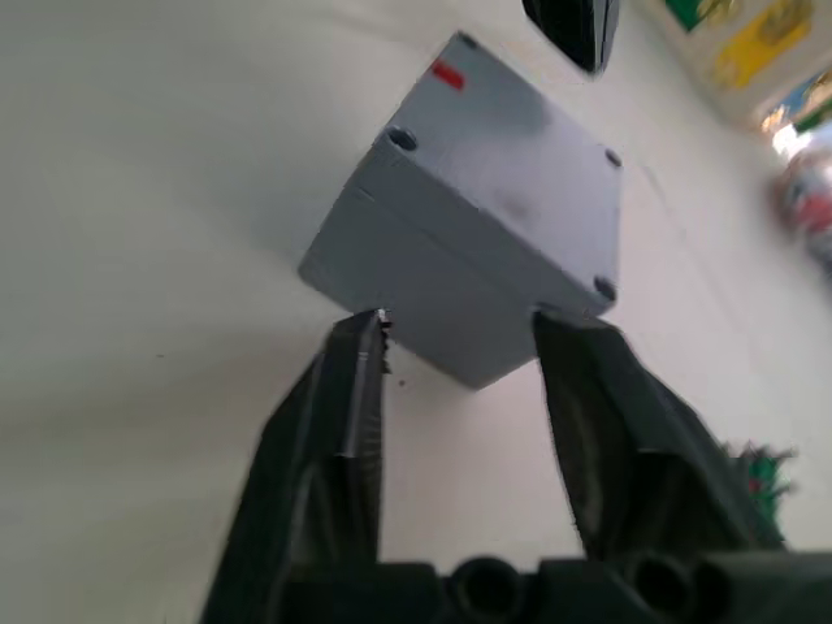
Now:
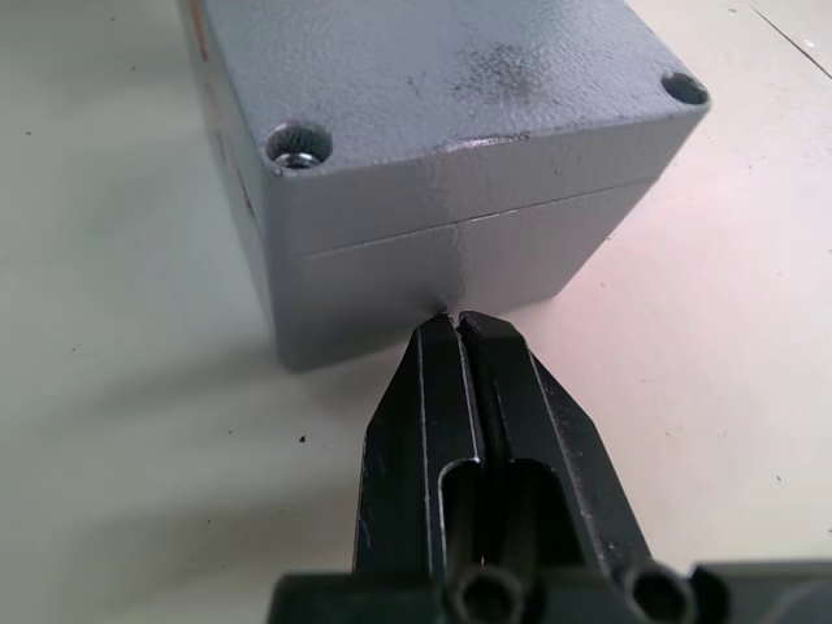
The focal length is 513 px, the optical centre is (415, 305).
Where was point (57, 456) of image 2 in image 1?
[211, 238]
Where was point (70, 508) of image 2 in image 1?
[219, 267]
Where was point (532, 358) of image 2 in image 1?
on the gripper
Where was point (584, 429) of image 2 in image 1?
on the gripper
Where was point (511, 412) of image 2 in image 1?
on the gripper
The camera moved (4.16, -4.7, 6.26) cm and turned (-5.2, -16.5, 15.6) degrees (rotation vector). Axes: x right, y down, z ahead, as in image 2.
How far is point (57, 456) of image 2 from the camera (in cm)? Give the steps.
In image 1: (211, 238)
Lens distortion: small
Without the rotation = (211, 238) rotated by (5.2, 16.5, -15.6) degrees = (350, 232)
Parallax in x = 350 − 57 = 293 px
Pixels from centre = 350 − 415 = -65 px
Depth = (focal length × move right − pixels from centre × move ahead) / parallax = (513 × 4.16 − (-65) × 6.26) / 293 = (2134.08 − (-406.9)) / 293 = 2540.98 / 293 = 8.7 cm
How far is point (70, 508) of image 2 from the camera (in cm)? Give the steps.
In image 1: (219, 267)
Lens distortion: small
Without the rotation = (219, 267) rotated by (5.2, 16.5, -15.6) degrees = (364, 256)
Parallax in x = 364 − 70 = 294 px
Pixels from centre = 364 − 415 = -51 px
Depth = (focal length × move right − pixels from centre × move ahead) / parallax = (513 × 4.16 − (-51) × 6.26) / 294 = (2134.08 − (-319.26)) / 294 = 2453.34 / 294 = 8.3 cm
